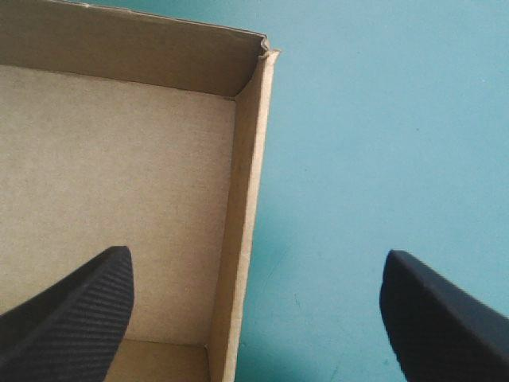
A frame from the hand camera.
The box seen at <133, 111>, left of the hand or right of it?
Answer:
Left.
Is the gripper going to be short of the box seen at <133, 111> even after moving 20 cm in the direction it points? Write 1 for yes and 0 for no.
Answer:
0
